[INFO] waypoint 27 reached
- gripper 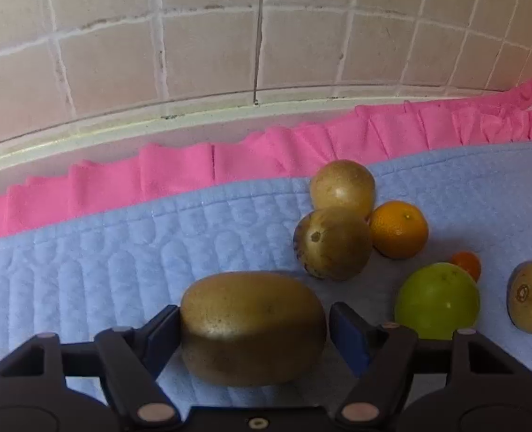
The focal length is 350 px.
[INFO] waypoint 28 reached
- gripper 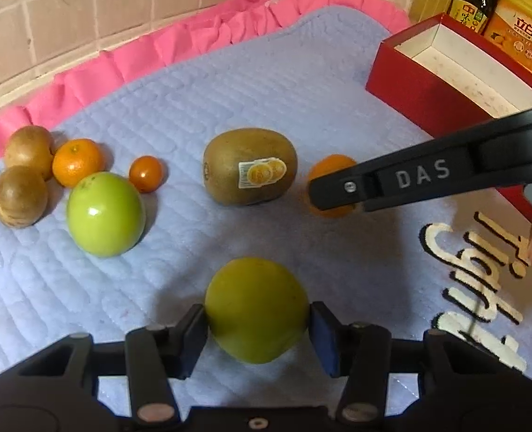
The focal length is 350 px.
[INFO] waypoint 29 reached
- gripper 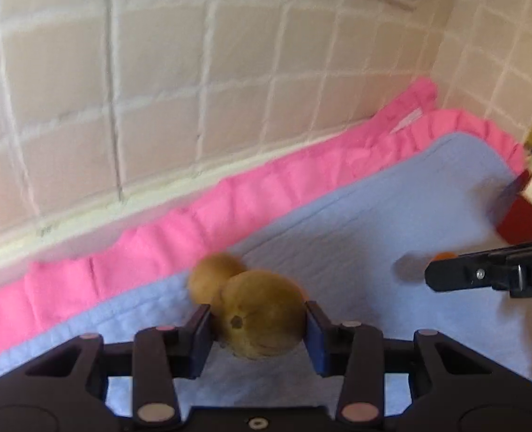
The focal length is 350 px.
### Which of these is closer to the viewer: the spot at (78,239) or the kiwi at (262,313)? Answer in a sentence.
It looks like the kiwi at (262,313) is nearer.

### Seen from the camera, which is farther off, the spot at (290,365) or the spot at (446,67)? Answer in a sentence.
The spot at (446,67) is further away.

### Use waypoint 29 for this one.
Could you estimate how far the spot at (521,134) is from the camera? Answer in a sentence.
It's about 435 mm away.

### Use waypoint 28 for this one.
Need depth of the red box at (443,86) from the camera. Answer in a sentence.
I'd estimate 302 mm.

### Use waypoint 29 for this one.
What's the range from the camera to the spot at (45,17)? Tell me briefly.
Around 154 mm.

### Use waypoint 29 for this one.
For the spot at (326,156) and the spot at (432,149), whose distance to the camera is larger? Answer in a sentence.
The spot at (432,149) is more distant.

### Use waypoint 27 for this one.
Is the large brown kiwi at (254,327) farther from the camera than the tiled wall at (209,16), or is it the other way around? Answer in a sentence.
The tiled wall is farther.

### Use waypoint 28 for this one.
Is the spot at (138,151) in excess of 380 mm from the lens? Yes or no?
no

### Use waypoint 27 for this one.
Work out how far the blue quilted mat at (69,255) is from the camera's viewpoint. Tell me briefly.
Depth: 184 mm.

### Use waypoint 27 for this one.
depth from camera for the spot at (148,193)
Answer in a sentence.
It's about 219 mm away.

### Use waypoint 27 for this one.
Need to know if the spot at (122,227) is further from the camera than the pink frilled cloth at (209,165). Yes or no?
no

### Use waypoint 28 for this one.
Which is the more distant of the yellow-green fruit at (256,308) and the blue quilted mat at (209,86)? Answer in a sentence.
I'd go with the blue quilted mat.

